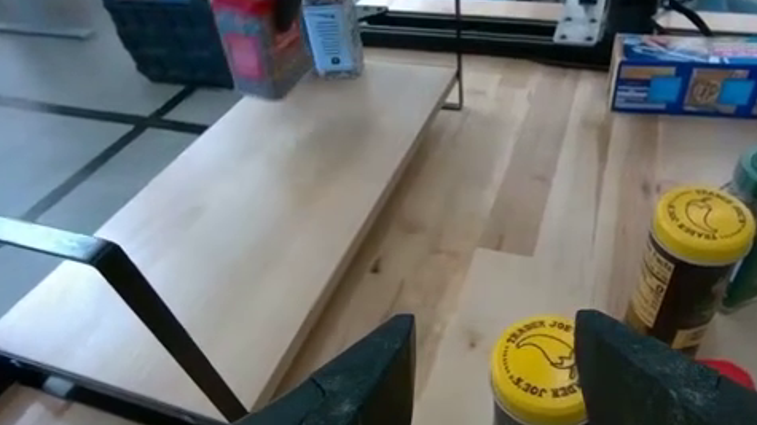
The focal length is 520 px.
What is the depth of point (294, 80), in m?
0.448
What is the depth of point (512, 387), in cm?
20.4
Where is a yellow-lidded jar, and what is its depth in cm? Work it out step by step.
Location: (703, 222)
Opposite edges: (648, 245), (726, 282)
Apparent size = sqrt((726 - 648)^2 + (282 - 245)^2) = 86 px
True size: about 4.3 cm
Distance = focal length * true size / apparent size = 520 * 4.3 / 86 = 26.0 cm
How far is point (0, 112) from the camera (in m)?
2.552
